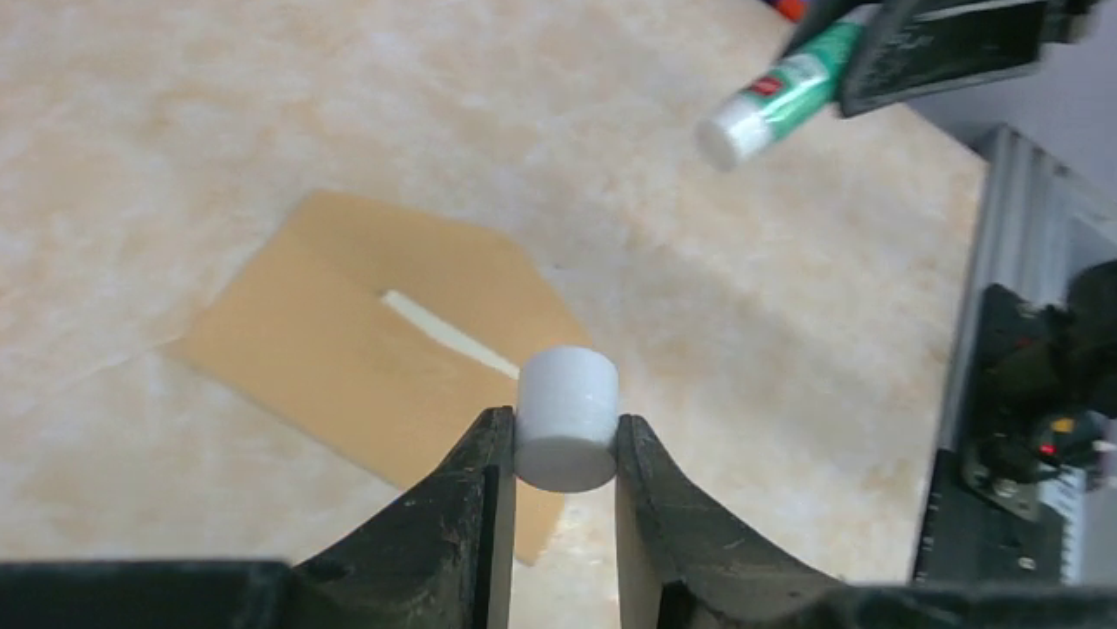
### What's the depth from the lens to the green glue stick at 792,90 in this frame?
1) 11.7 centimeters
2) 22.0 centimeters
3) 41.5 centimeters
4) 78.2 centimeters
2

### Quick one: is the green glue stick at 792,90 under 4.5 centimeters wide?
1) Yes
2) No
1

